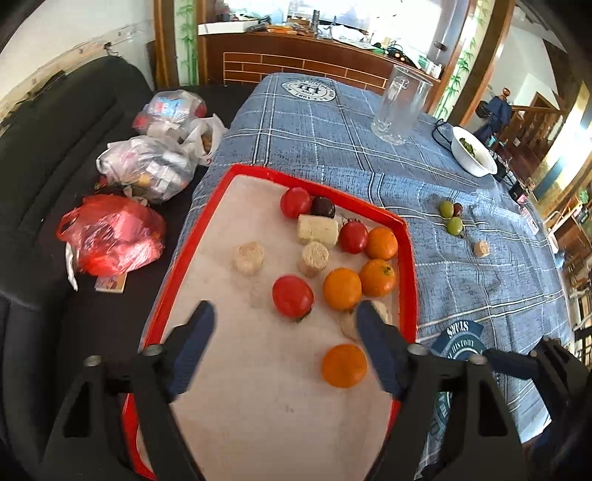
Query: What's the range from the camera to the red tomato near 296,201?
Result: About 0.214 metres
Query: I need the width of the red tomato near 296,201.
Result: About 0.031 metres
